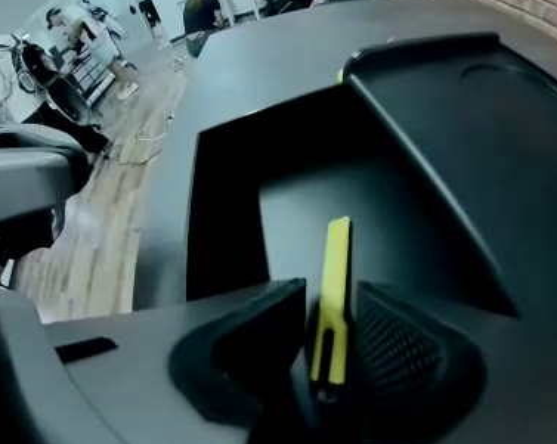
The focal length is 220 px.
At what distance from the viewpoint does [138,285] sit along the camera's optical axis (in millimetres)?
174

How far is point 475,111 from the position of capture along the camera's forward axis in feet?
0.236

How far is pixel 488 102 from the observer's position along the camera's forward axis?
0.232 feet

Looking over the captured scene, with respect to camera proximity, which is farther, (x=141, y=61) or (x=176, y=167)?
(x=141, y=61)

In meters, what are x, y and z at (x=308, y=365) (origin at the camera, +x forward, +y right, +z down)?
(0.119, 0.013, 0.081)

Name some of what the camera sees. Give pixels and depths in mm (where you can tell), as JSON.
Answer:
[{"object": "yellow utility knife", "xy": [334, 297]}, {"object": "open black box", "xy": [210, 208], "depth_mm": 138}]

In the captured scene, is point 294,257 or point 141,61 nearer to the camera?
point 294,257

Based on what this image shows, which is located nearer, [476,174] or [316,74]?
[476,174]

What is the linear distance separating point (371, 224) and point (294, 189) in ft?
0.206

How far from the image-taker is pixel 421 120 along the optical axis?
8.1 centimetres

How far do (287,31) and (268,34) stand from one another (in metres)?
0.044

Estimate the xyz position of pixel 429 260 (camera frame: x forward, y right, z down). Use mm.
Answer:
(115, 88, 27)

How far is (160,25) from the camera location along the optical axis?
3226mm

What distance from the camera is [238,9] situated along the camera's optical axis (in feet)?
9.693

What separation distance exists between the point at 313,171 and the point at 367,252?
7.4cm

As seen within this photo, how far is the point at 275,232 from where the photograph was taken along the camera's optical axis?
0.158m

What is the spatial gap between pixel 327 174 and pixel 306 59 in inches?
8.69

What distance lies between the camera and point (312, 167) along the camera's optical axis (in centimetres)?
17.0
